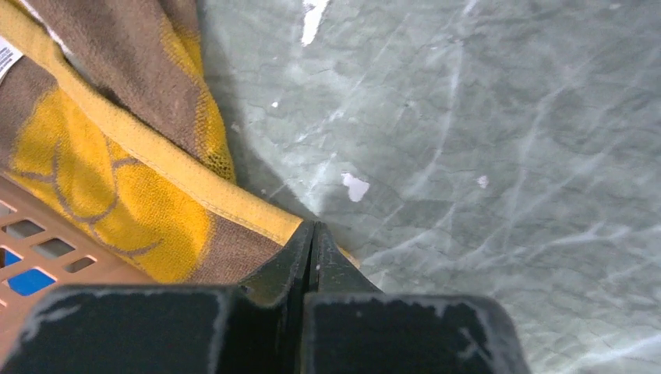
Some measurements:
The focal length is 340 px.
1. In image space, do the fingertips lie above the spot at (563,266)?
yep
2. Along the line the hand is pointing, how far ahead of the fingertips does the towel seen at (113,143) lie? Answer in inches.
1.3 in
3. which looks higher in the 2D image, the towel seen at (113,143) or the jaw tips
the towel seen at (113,143)
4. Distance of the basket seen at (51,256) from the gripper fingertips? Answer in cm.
13.8 cm
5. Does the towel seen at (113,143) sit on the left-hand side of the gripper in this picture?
yep
